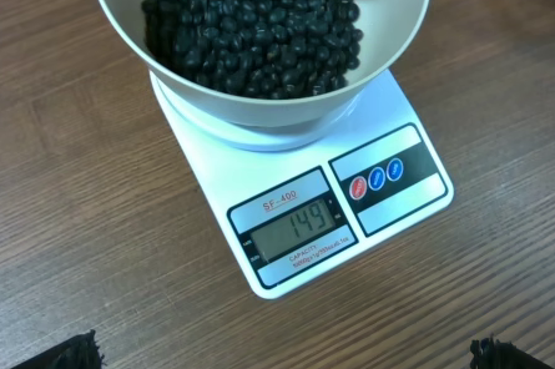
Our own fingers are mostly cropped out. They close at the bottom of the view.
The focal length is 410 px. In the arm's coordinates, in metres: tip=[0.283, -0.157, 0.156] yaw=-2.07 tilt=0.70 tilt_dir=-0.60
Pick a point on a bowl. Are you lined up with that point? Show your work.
Bowl: at (392, 10)
Going straight down, the gripper lands at: (273, 330)
Error right in the image ≈ 0.062 m
Error up in the image ≈ 0.182 m
Image right, in the arm's axes = (cos(yaw), sin(yaw)) = (cos(-2.07), sin(-2.07)) = (-0.479, -0.878)
Image up, in the arm's axes = (-sin(yaw), cos(yaw)) = (0.878, -0.479)
Move = error right * image right + error up * image up = 0.062 * (-0.479, -0.878) + 0.182 * (0.878, -0.479) = (0.130, -0.142) m
Goal = tip + move = (0.283, -0.157) + (0.130, -0.142) = (0.413, -0.299) m
Length of the move = sqrt(0.130^2 + (-0.142)^2) = 0.193 m
Lined up (within 0.02 m)? 0.193 >= 0.02, so no
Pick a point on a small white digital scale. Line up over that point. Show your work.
Small white digital scale: at (314, 201)
Going straight down, the gripper lands at: (273, 330)
Error right in the image ≈ 0.024 m
Error up in the image ≈ 0.080 m
Image right, in the arm's axes = (cos(yaw), sin(yaw)) = (cos(-2.07), sin(-2.07)) = (-0.479, -0.878)
Image up, in the arm's axes = (-sin(yaw), cos(yaw)) = (0.878, -0.479)
Move = error right * image right + error up * image up = 0.024 * (-0.479, -0.878) + 0.080 * (0.878, -0.479) = (0.059, -0.059) m
Goal = tip + move = (0.283, -0.157) + (0.059, -0.059) = (0.342, -0.216) m
Length of the move = sqrt(0.059^2 + (-0.059)^2) = 0.083 m
Already lined up (within 0.02 m)? 0.083 >= 0.02, so no
